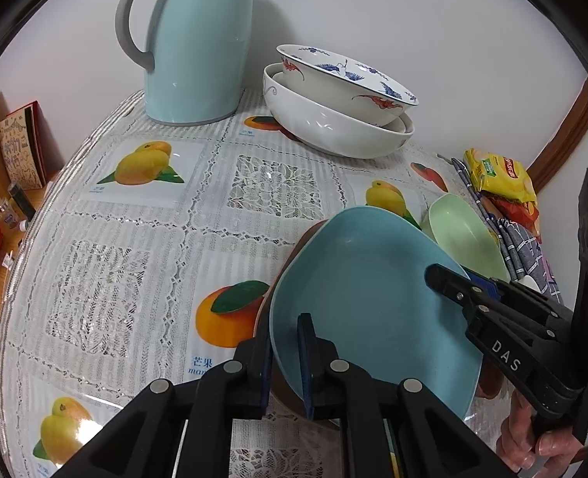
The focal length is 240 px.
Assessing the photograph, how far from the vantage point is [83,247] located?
0.126m

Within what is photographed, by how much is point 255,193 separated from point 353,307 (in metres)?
0.120

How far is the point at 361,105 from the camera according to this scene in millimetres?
199

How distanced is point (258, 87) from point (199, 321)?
36.2 centimetres

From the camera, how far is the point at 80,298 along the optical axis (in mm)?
108

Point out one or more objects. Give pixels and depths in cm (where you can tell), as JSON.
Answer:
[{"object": "pink plate", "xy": [262, 319], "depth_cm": 10.6}, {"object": "green square plate", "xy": [464, 235], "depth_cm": 26.3}, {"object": "blue square plate", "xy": [370, 301], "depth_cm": 16.0}, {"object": "light blue jug", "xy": [196, 56]}]

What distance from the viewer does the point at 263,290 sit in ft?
0.497

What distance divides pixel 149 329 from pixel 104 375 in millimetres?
45

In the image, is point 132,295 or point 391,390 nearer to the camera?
point 391,390

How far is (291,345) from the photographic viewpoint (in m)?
0.117

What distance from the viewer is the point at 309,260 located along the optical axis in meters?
0.150

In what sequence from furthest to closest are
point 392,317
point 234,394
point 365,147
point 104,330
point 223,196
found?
1. point 365,147
2. point 223,196
3. point 392,317
4. point 104,330
5. point 234,394

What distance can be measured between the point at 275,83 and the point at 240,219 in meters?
0.140

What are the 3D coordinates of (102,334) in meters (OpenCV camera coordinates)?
(-0.118, 0.056, 0.103)

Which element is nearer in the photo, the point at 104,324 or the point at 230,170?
the point at 104,324

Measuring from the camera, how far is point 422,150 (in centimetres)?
38.8

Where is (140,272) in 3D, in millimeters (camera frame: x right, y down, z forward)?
(-101, 20, 133)

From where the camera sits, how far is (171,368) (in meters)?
0.108
